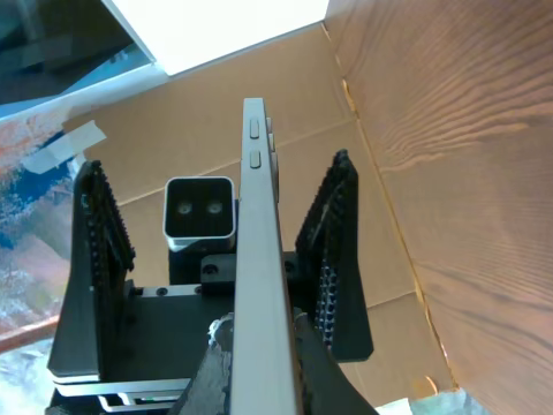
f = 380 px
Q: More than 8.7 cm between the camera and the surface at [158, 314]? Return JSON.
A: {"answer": true}
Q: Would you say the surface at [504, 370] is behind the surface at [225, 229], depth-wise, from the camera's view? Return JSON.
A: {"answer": true}
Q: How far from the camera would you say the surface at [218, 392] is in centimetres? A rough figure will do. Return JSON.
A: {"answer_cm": 6}
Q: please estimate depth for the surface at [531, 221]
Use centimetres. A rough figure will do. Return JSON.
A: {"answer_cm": 38}
